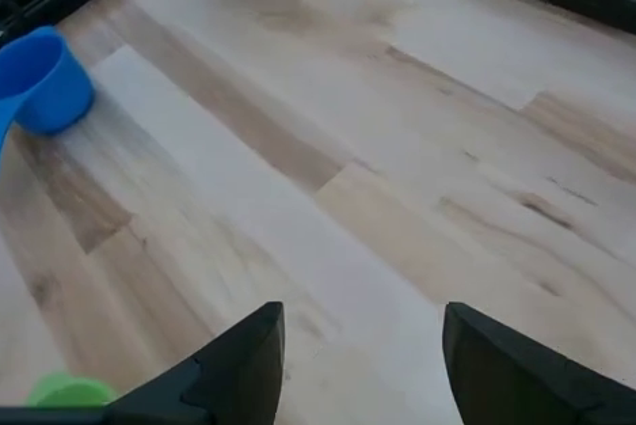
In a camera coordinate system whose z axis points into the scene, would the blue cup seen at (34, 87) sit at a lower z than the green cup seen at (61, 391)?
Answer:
no
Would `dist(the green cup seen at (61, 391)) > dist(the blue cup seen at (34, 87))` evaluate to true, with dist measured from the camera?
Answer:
no
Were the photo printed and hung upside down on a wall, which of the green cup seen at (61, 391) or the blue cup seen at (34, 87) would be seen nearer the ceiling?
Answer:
the green cup
